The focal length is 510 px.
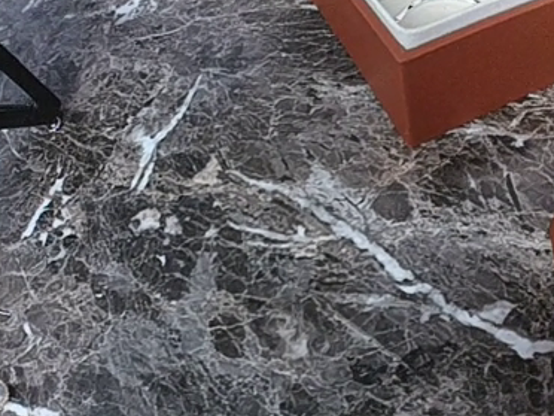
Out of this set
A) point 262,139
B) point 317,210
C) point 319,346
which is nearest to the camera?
point 319,346

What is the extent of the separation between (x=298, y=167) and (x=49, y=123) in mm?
153

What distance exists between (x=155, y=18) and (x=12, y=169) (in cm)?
12.5

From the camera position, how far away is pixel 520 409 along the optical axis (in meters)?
0.155

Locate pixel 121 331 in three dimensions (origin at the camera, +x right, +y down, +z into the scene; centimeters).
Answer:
(-6.8, 5.4, 21.2)

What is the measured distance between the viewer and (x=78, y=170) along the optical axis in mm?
259

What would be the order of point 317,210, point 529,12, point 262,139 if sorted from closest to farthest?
point 529,12, point 317,210, point 262,139

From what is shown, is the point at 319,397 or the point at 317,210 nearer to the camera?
the point at 319,397

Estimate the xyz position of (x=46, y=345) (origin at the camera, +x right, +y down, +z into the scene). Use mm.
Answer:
(-110, 64, 220)

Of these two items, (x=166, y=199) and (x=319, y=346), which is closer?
(x=319, y=346)

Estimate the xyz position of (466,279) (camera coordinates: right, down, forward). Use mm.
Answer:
(71, 26, 180)

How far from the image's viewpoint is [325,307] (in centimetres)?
19.2

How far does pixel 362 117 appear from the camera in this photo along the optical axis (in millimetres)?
222

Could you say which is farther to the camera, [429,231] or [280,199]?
[280,199]

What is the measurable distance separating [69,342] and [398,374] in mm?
147

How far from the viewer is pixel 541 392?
0.155m

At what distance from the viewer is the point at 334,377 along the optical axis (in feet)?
0.589

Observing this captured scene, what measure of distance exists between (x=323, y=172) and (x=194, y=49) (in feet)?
0.367

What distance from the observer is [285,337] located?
19.1 centimetres

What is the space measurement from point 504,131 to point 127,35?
0.224m

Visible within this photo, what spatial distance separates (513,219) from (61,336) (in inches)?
8.02

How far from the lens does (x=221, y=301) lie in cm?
20.5

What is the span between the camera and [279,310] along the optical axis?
19.6cm
